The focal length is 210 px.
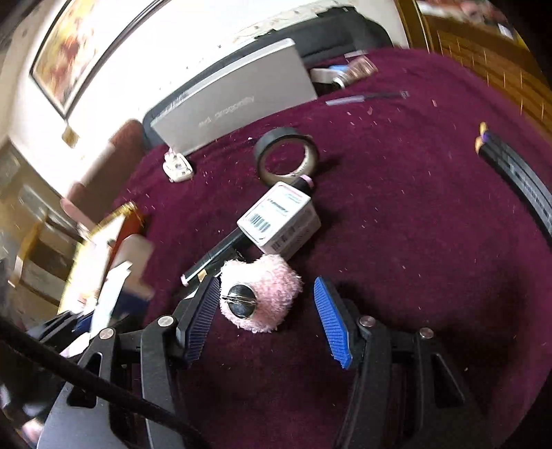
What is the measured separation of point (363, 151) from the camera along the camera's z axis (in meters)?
0.182

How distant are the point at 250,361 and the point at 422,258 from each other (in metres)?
0.133

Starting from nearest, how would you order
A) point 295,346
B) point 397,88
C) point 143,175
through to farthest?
1. point 295,346
2. point 397,88
3. point 143,175

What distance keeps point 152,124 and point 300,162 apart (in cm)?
29.4

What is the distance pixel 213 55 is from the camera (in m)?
1.114

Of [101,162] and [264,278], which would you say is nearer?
[264,278]

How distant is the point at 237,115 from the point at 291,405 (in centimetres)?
36.6

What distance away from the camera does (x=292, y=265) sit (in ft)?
0.505

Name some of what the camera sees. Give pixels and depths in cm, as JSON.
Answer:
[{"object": "fluffy pink puff", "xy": [260, 294], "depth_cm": 12.3}, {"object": "maroon worktop", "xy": [431, 214], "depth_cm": 11.8}]

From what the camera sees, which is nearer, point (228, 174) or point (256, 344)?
point (256, 344)

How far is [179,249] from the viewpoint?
23.2 cm

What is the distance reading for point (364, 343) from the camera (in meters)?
0.066

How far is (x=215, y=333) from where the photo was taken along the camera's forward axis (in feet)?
0.491

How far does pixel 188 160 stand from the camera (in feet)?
1.203

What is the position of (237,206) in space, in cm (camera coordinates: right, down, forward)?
(-2.9, -2.2, 22.3)

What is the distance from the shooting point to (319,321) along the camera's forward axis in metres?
0.121

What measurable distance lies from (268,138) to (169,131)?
268 millimetres

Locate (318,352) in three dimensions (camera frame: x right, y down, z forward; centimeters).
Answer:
(3.2, 7.6, 11.0)
